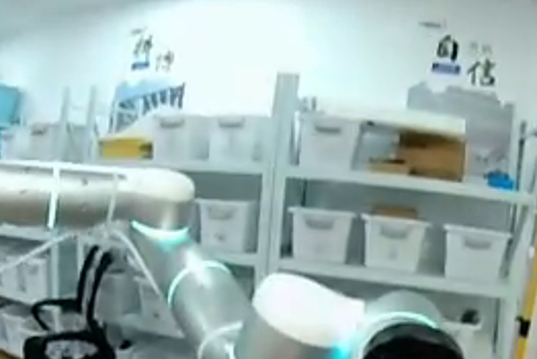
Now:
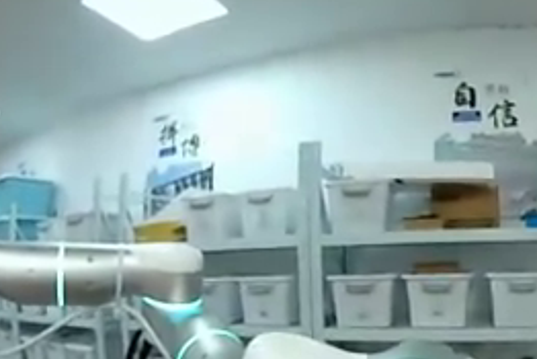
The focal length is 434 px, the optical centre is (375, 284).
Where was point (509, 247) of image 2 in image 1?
[469, 202]
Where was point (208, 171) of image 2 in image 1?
[178, 89]
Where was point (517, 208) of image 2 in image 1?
[481, 165]
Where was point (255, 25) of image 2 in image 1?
out of view
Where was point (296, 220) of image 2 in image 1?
[264, 148]
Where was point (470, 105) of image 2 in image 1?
[451, 59]
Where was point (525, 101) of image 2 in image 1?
[506, 64]
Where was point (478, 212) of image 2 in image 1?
[443, 163]
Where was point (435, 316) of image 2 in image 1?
[389, 259]
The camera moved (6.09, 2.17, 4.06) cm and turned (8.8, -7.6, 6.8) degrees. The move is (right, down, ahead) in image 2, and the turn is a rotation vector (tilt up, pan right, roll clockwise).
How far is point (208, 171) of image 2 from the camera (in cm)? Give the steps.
Match in image 1: (178, 89)
Lens distortion: too large to triangulate
Depth by eye ≈ 258.1 cm
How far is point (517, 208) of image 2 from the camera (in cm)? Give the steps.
Match in image 1: (481, 165)
Lens distortion: too large to triangulate
Depth by eye ≈ 219.6 cm
